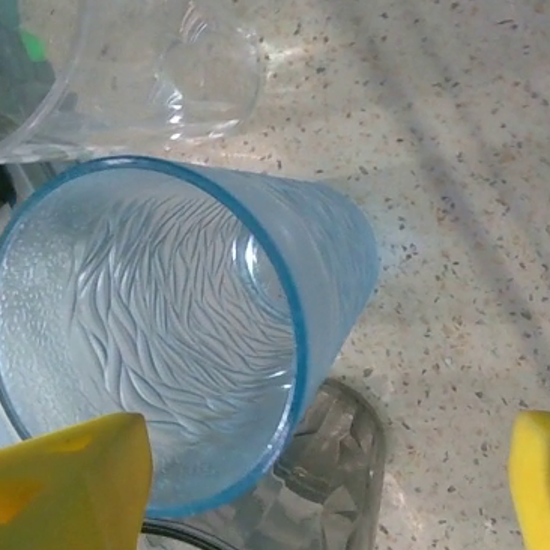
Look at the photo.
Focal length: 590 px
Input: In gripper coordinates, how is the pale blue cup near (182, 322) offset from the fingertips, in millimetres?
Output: Go 49 millimetres to the left, 49 millimetres down and 100 millimetres forward.
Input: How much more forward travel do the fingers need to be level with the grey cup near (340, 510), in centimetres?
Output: Estimated 5.1 centimetres.
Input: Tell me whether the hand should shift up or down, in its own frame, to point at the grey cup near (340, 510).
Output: To aim directly at the grey cup near (340, 510), the end effector must shift, in its own frame, down.
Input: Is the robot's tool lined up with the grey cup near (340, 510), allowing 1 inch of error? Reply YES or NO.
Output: NO.
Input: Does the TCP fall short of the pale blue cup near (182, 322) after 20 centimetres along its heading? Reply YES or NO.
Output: NO.
